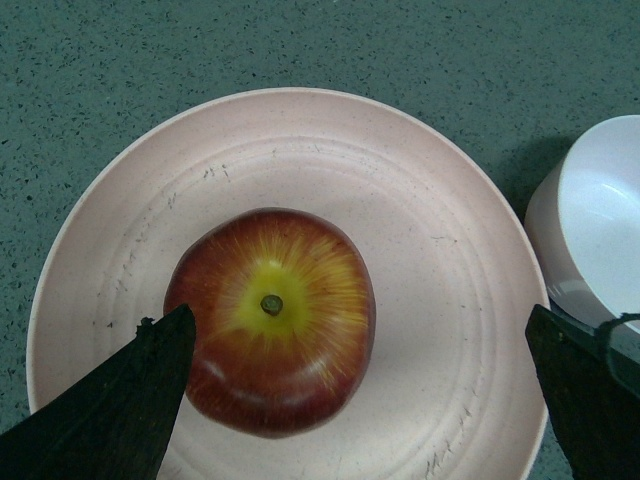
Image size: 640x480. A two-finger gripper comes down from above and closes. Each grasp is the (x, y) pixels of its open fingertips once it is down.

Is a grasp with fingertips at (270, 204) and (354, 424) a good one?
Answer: Yes

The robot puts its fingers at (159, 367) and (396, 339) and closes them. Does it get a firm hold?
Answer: Yes

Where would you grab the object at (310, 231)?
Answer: [[151, 285], [384, 352]]

